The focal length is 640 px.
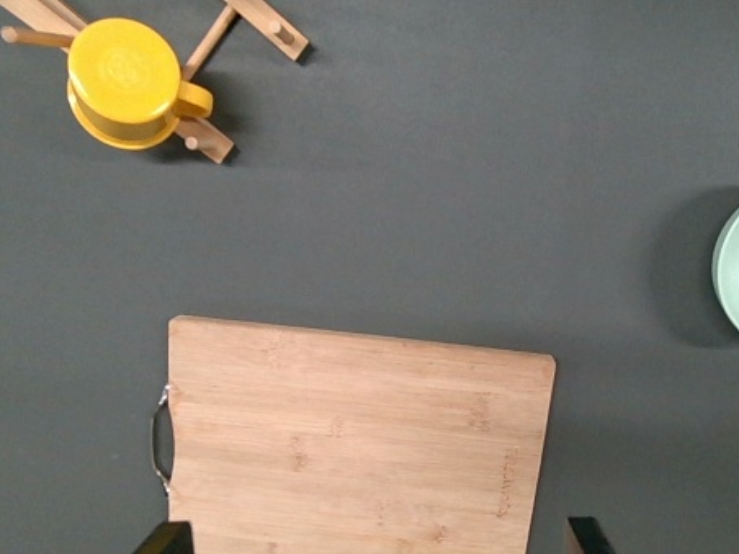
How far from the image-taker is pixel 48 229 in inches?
22.33

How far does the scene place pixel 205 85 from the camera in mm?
532

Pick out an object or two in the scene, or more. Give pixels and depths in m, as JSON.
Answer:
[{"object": "cutting board", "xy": [360, 455], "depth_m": 0.556}]

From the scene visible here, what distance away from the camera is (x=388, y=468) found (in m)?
0.554

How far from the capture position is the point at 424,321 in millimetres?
541

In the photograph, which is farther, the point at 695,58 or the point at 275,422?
the point at 275,422

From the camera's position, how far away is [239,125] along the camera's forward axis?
1.751ft

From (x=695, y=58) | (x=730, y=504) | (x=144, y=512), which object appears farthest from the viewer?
(x=144, y=512)

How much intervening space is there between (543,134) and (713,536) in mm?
396

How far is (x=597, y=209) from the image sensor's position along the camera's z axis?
510 millimetres

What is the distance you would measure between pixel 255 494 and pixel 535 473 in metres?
0.253

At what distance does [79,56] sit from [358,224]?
0.228 m

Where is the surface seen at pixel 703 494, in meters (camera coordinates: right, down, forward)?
(0.302, 0.197, 0.536)

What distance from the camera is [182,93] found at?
45.3cm

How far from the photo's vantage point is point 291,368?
550 mm

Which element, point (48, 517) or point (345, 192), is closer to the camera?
point (345, 192)

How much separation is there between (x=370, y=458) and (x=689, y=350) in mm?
292

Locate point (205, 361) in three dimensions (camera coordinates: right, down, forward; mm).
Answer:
(-141, 74, 558)
